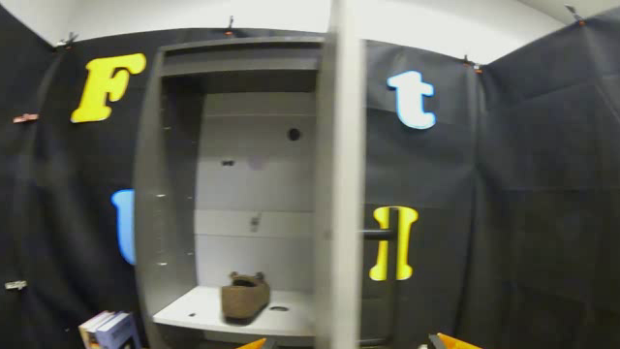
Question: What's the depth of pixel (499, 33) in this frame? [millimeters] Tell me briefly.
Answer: About 1182 millimeters.

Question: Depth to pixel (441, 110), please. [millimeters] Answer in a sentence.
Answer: Pixel (441, 110) sits about 1078 millimeters away.

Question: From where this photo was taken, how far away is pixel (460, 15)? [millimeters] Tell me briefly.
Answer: Maybe 1185 millimeters.

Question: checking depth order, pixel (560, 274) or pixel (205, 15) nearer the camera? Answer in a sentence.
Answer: It's pixel (560, 274).

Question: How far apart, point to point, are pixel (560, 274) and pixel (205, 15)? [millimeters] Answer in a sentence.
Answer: They're about 1554 millimeters apart.

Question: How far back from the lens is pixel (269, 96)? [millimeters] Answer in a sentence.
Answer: Its depth is about 874 millimeters.

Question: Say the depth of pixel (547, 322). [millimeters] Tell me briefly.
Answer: Somewhere near 610 millimeters.

